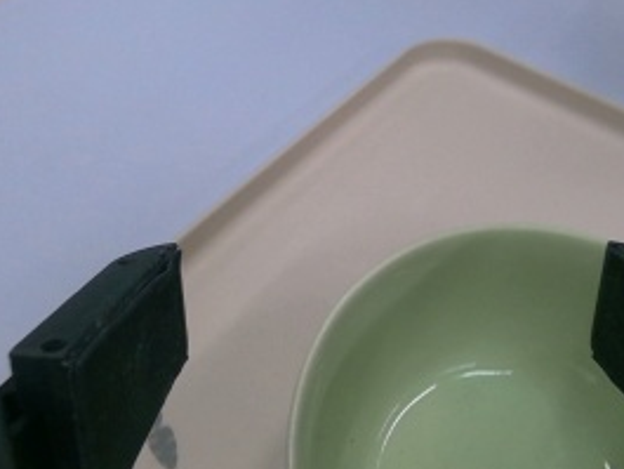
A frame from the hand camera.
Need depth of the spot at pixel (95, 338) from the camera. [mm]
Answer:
67 mm
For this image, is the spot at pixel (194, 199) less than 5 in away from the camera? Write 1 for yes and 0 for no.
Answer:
0
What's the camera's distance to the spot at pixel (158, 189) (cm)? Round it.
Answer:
23 cm
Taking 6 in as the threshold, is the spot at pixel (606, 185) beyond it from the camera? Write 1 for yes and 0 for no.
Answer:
1
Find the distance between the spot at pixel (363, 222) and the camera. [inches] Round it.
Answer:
9 in
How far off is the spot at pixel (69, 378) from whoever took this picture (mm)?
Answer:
62 mm
